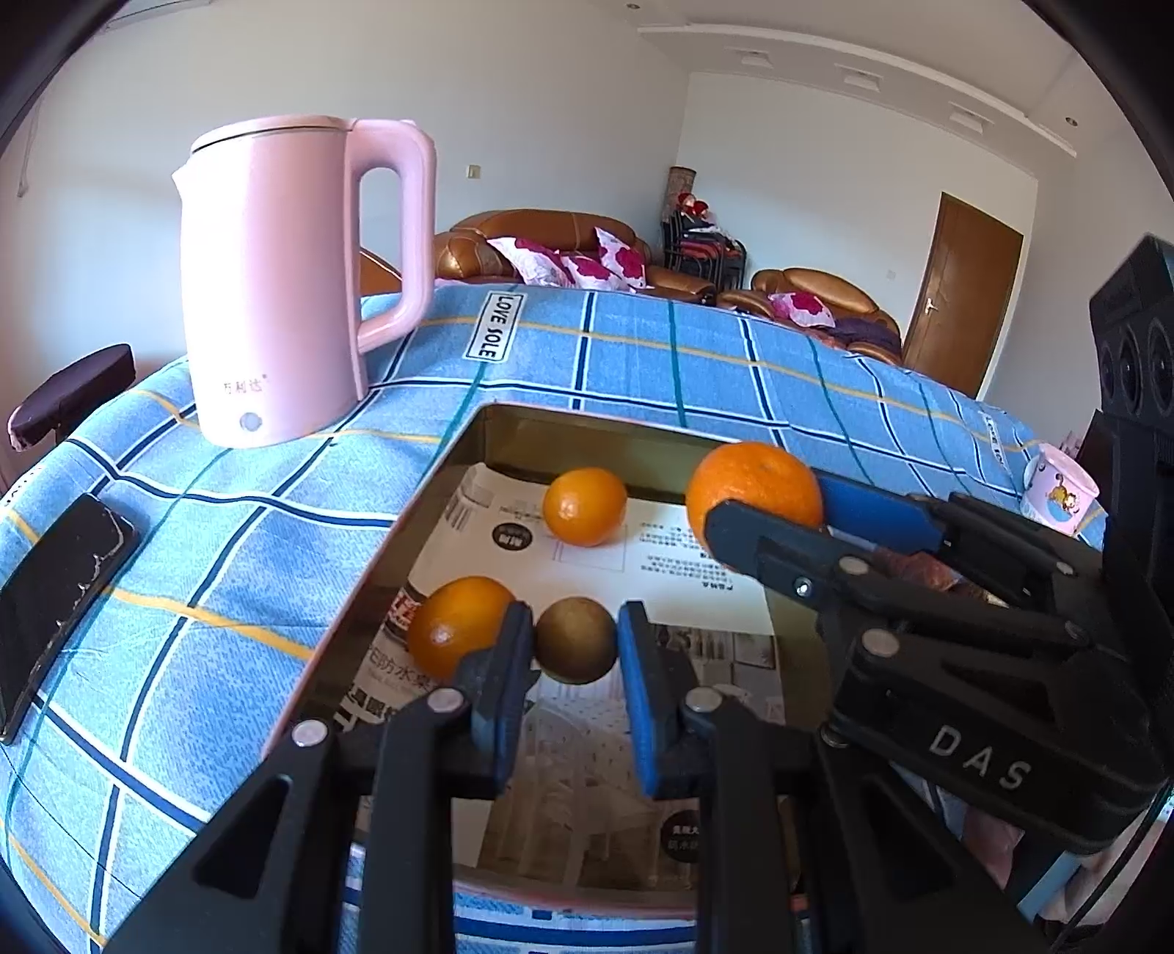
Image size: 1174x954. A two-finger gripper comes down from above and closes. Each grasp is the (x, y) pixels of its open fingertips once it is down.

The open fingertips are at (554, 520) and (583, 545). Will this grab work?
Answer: No

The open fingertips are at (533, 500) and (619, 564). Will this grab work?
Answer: Yes

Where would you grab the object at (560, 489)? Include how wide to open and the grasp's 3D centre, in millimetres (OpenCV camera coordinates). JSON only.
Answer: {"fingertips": [[517, 498], [653, 550]], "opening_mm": 69, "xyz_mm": [4, 10, 206]}

